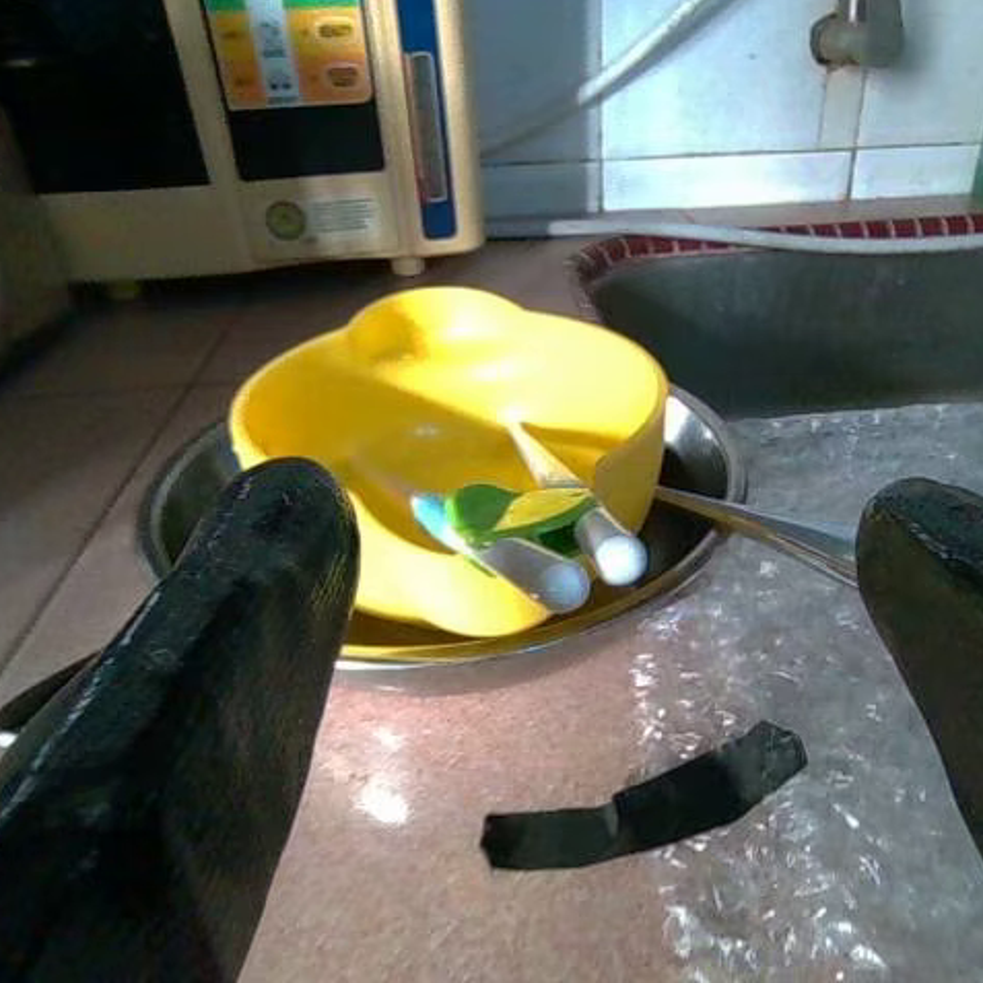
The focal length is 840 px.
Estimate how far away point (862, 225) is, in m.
0.561
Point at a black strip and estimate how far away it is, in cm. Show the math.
Pixel: (643, 800)
Opposite edges: (489, 860), (805, 752)
Apparent size = √((805 − 489)² + (860 − 752)²) = 334 px
Actual size ≈ 6.3 cm
Distance from the camera = focal length × actual size / apparent size = 840 × 6.3 / 334 = 15.8 cm
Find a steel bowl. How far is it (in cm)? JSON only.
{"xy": [697, 439], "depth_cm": 24.4}
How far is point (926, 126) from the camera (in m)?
0.598
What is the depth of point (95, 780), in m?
0.056
